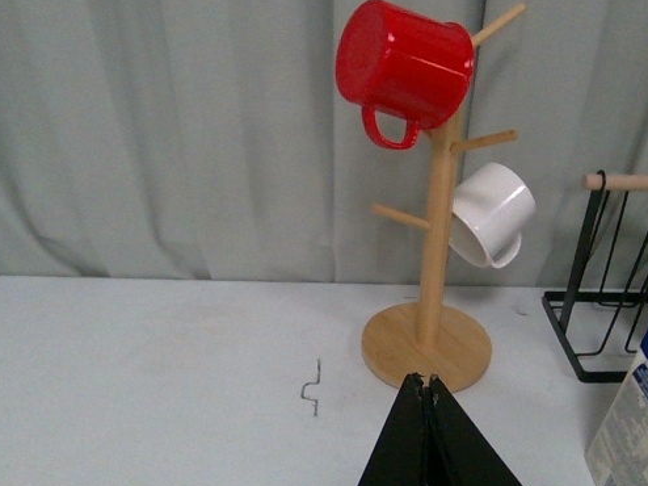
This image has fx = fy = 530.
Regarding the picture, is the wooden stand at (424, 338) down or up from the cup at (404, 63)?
down
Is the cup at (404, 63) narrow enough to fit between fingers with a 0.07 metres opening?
No.
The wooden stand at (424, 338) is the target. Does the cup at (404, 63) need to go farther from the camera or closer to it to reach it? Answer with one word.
farther
